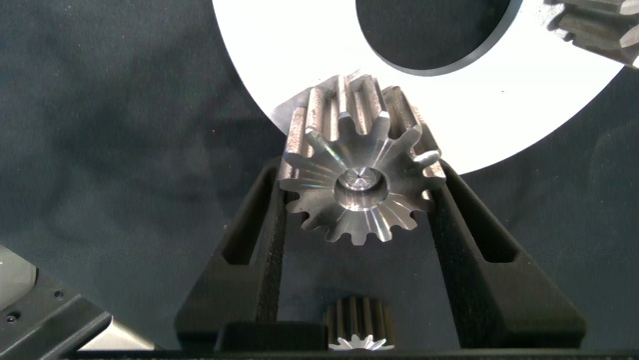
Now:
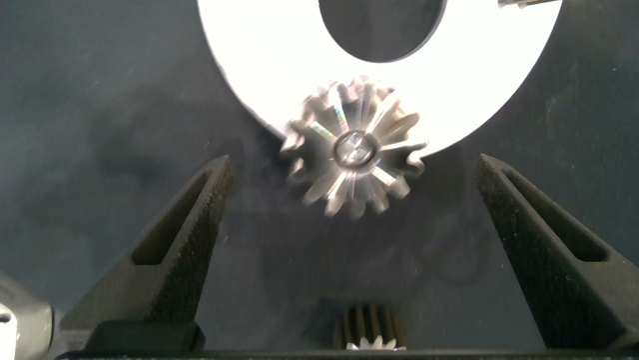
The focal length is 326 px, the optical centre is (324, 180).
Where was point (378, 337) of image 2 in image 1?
[370, 332]
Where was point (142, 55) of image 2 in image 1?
[137, 21]
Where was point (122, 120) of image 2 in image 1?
[112, 94]
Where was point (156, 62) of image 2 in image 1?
[155, 32]
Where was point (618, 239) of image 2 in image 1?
[621, 268]
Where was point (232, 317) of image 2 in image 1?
hidden
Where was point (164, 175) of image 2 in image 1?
[161, 158]
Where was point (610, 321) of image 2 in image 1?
on the gripper
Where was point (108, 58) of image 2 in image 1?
[93, 18]
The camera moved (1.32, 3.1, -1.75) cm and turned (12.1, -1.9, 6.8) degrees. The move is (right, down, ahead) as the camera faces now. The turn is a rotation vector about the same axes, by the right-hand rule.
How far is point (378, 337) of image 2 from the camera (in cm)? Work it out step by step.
Same point in image 1: (370, 332)
Lens distortion: small
Corrected for the turn = (370, 332) rotated by (-12.1, 1.9, -6.8) degrees = (413, 419)
Parallax in y = 419 - 337 = 82 px
Pixels from centre = 419 - 180 = 239 px
Depth = (focal length * move down - pixels from centre * move ahead) / parallax = (326 * 3.1 - 239 * (-1.75)) / 82 = (1010.6 - (-418.25)) / 82 = 1428.85 / 82 = 17.4 cm
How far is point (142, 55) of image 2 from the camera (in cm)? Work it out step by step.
Same point in image 1: (137, 21)
Lens distortion: small
Corrected for the turn = (137, 21) rotated by (-12.1, 1.9, -6.8) degrees = (151, 121)
Parallax in y = 121 - 55 = 66 px
Pixels from centre = 121 - 180 = -59 px
Depth = (focal length * move down - pixels from centre * move ahead) / parallax = (326 * 3.1 - (-59) * (-1.75)) / 66 = (1010.6 - 103.25) / 66 = 907.35 / 66 = 13.7 cm
